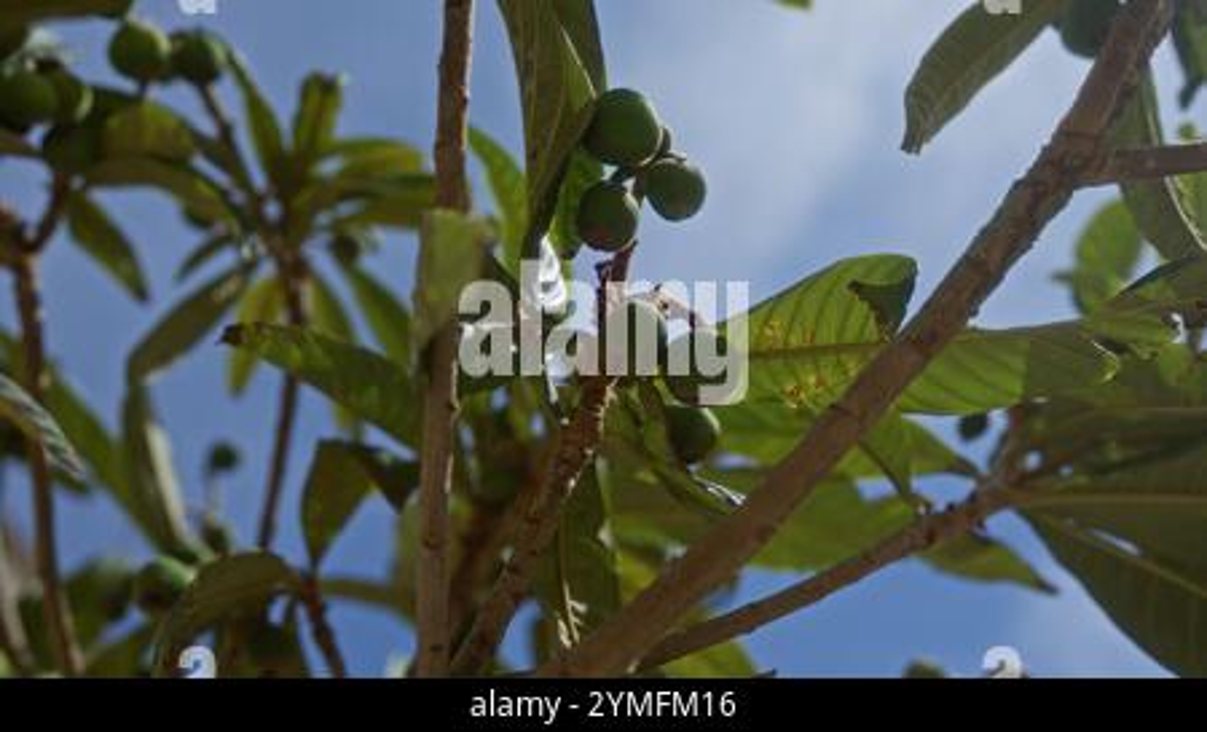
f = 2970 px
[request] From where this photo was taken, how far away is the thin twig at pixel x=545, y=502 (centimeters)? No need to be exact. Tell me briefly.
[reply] The thin twig at pixel x=545, y=502 is at a depth of 94 centimeters.
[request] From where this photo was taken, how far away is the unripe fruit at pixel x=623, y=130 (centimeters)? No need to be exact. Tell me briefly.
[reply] The unripe fruit at pixel x=623, y=130 is at a depth of 98 centimeters.
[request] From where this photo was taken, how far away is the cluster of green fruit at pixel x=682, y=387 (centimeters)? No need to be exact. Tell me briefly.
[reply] The cluster of green fruit at pixel x=682, y=387 is at a depth of 101 centimeters.
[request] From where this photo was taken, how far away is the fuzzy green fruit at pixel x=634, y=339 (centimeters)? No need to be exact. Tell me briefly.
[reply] The fuzzy green fruit at pixel x=634, y=339 is at a depth of 97 centimeters.
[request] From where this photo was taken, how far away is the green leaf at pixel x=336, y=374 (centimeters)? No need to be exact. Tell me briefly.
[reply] The green leaf at pixel x=336, y=374 is at a depth of 115 centimeters.
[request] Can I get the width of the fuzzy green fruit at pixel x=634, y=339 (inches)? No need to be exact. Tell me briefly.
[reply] The fuzzy green fruit at pixel x=634, y=339 measures 1 inch across.
